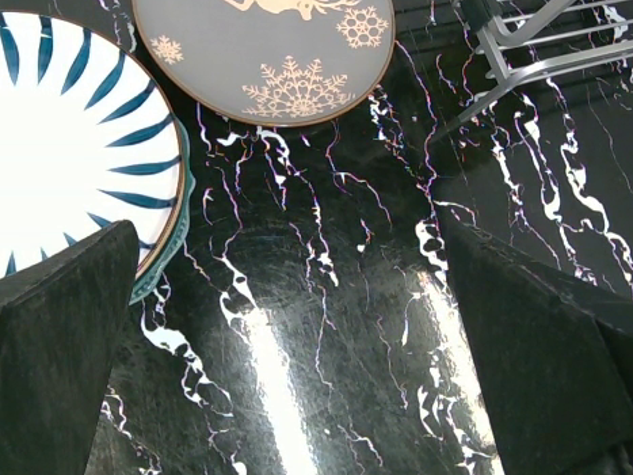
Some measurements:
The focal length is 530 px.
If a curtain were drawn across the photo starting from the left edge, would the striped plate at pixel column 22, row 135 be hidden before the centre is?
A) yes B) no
A) yes
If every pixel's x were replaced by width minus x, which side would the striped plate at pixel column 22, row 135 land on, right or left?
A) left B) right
B) right
